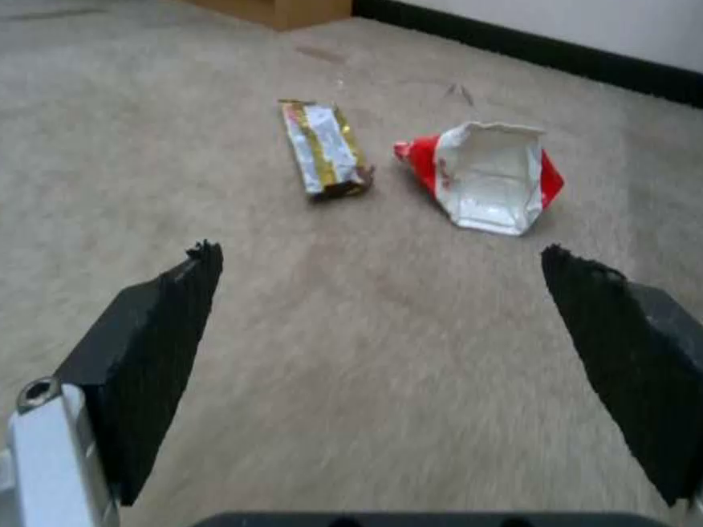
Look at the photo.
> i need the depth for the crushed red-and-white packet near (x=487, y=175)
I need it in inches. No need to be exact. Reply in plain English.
The crushed red-and-white packet near (x=487, y=175) has a depth from the camera of 14 in.
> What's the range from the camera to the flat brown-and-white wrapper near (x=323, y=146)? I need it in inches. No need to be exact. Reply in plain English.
The camera depth at the flat brown-and-white wrapper near (x=323, y=146) is 18 in.
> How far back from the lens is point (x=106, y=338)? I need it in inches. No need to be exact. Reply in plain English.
The distance between the camera and point (x=106, y=338) comes out to 3 in.
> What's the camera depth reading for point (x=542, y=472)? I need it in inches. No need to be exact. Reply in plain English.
The range from the camera to point (x=542, y=472) is 8 in.
